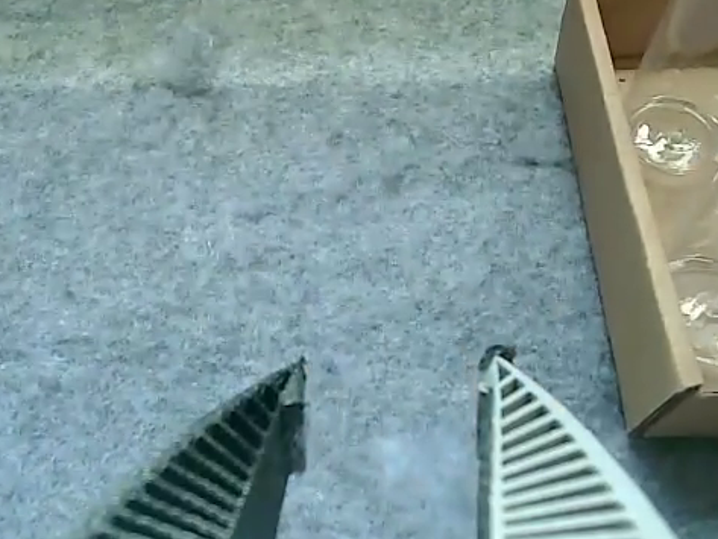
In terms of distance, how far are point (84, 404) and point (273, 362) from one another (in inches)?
2.42

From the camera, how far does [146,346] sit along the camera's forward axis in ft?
0.729

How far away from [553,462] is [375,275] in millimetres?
137

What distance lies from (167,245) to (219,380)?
0.056 meters

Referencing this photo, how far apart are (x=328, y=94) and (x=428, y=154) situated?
49 millimetres

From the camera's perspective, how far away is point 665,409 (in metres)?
0.181

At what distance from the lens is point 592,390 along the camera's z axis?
0.212 meters

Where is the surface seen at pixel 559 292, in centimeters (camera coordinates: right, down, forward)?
(6.5, 0.7, 22.8)

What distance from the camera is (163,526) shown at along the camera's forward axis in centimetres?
9.0

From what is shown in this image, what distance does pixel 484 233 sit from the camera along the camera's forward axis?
0.240m

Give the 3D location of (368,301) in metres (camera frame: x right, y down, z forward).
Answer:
(0.003, 0.011, 0.228)

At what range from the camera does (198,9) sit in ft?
0.978

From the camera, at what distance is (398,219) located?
0.243 metres

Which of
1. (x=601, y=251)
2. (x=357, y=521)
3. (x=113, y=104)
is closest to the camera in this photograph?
(x=357, y=521)

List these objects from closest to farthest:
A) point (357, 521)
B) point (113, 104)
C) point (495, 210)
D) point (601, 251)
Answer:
point (357, 521) < point (601, 251) < point (495, 210) < point (113, 104)

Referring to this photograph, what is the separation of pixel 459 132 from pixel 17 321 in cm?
17.2

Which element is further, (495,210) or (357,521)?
(495,210)

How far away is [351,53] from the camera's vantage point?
0.283 m

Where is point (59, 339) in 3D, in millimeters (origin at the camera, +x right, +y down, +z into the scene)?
(-100, 23, 224)

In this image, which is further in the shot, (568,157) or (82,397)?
(568,157)

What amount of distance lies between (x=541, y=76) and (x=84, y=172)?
0.591ft

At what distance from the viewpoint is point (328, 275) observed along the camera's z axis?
23.3 centimetres

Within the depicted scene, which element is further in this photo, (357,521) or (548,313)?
(548,313)
